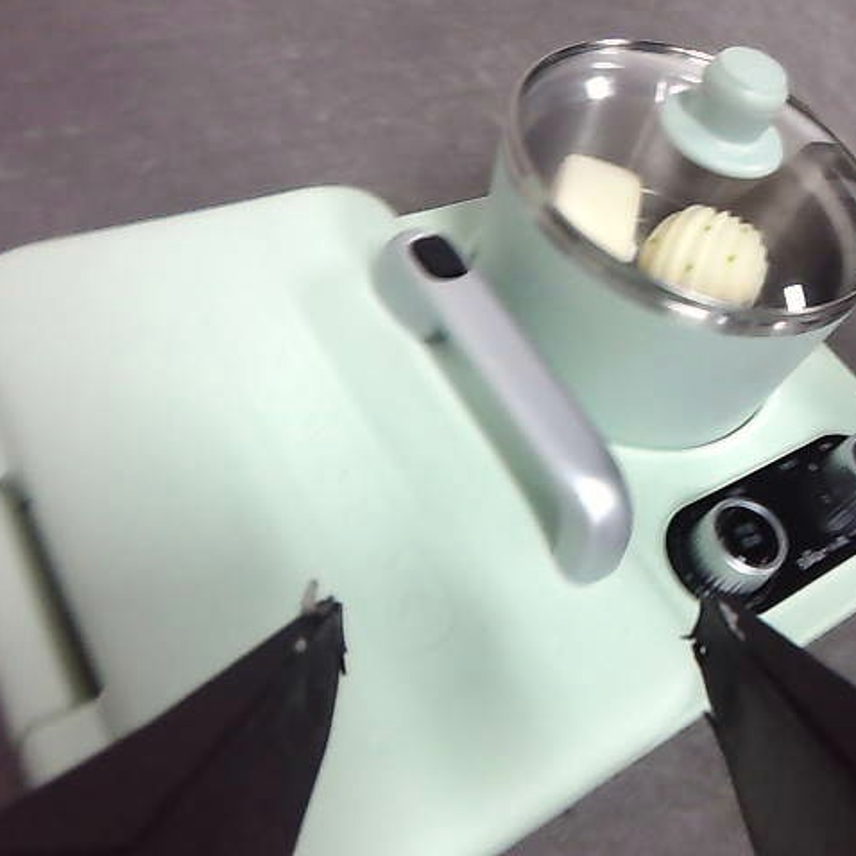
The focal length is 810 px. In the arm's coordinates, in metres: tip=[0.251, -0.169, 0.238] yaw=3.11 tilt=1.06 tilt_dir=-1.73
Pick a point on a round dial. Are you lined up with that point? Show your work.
Round dial: at (738, 543)
Where the gripper would land if it went straight down: (429, 837)
Offset right in the picture ≈ 0.113 m
Offset up in the picture ≈ 0.109 m
Picture right, in the arm's axes = (cos(yaw), sin(yaw)) = (cos(3.11), sin(3.11)) = (-1.000, 0.032)
Picture up, in the arm's axes = (-sin(yaw), cos(yaw)) = (-0.032, -1.000)
Move = offset right · picture right + offset up · picture up = 0.113 · (-1.000, 0.032) + 0.109 · (-0.032, -1.000) = (-0.116, -0.105) m
New position = tip + move = (0.251, -0.169) + (-0.116, -0.105) = (0.135, -0.274) m
Length of the move = √((-0.116)² + (-0.105)²) = 0.156 m
Lined up (within 0.02 m)? 0.156 ≥ 0.02, so no
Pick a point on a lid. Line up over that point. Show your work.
Lid: at (702, 215)
Where the gripper would land if it went straight down: (429, 837)
Offset right in the picture ≈ 0.097 m
Offset up in the picture ≈ 0.236 m
Picture right, in the arm's axes = (cos(yaw), sin(yaw)) = (cos(3.11), sin(3.11)) = (-1.000, 0.032)
Picture up, in the arm's axes = (-sin(yaw), cos(yaw)) = (-0.032, -1.000)
Move = offset right · picture right + offset up · picture up = 0.097 · (-1.000, 0.032) + 0.236 · (-0.032, -1.000) = (-0.105, -0.233) m
New position = tip + move = (0.251, -0.169) + (-0.105, -0.233) = (0.146, -0.402) m
Length of the move = √((-0.105)² + (-0.233)²) = 0.256 m
Already lined up (within 0.02 m)? 0.256 ≥ 0.02, so no
